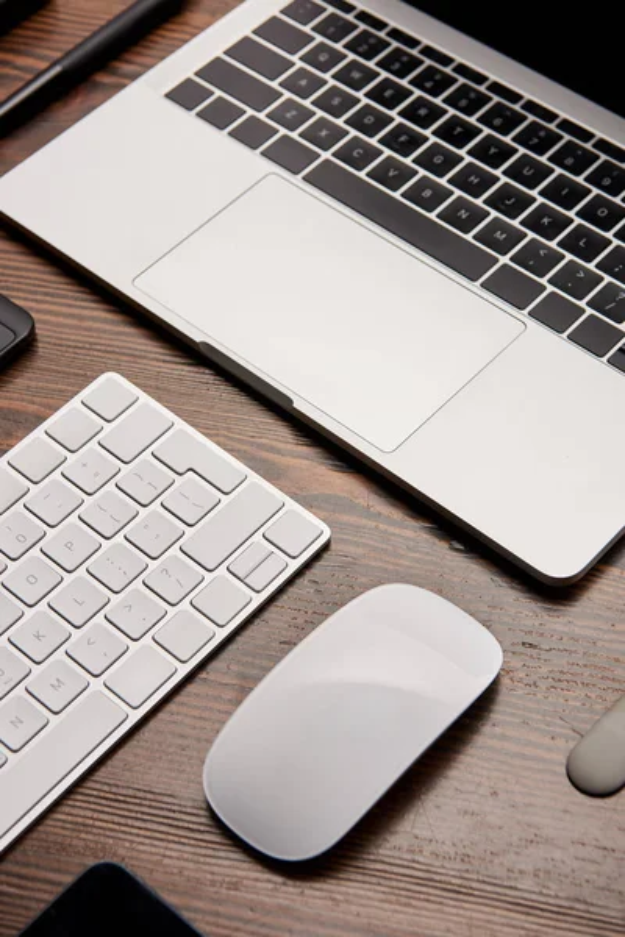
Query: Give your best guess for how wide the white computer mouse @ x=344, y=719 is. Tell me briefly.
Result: The width of the white computer mouse @ x=344, y=719 is 5.6 centimetres.
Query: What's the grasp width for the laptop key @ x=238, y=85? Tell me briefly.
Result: The laptop key @ x=238, y=85 is approximately 3.5 centimetres in width.
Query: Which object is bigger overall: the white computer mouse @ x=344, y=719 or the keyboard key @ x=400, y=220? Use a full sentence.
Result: The bigger of the two, the white computer mouse @ x=344, y=719 or the keyboard key @ x=400, y=220, is the white computer mouse.
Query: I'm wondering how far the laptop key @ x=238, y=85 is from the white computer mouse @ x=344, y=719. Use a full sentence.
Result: Taking depth into account, the white computer mouse @ x=344, y=719 and the laptop key @ x=238, y=85 are 29.8 centimetres apart.
